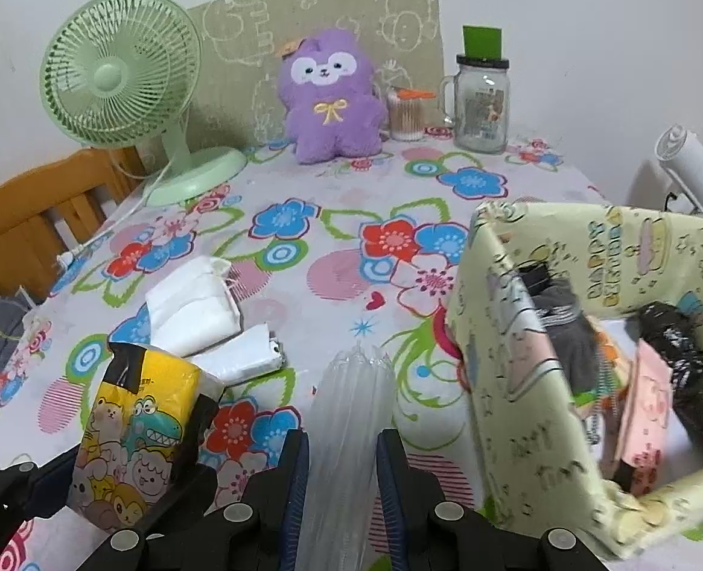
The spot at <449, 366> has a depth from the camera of 0.222 metres.
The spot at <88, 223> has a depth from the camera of 0.648 metres.
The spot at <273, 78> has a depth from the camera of 0.542 metres.
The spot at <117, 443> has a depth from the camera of 0.104 metres.
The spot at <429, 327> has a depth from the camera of 0.248 metres.
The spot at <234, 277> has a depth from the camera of 0.319 metres.
